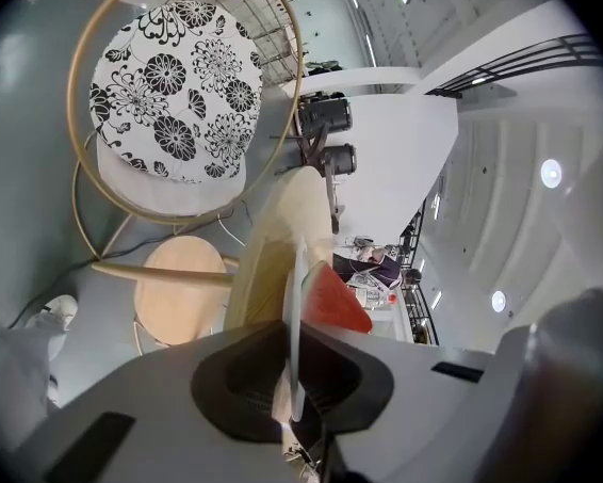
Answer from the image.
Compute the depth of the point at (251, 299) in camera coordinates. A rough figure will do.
~0.1 m.

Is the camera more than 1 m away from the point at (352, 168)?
Yes.

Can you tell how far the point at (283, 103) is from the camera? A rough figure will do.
~2.1 m.

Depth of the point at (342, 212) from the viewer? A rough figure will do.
~3.7 m.

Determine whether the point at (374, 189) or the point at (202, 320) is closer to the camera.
The point at (202, 320).

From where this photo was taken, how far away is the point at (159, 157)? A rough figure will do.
~0.2 m.

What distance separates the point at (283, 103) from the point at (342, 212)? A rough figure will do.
~2.5 m.

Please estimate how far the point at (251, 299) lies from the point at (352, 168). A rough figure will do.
~3.3 m.

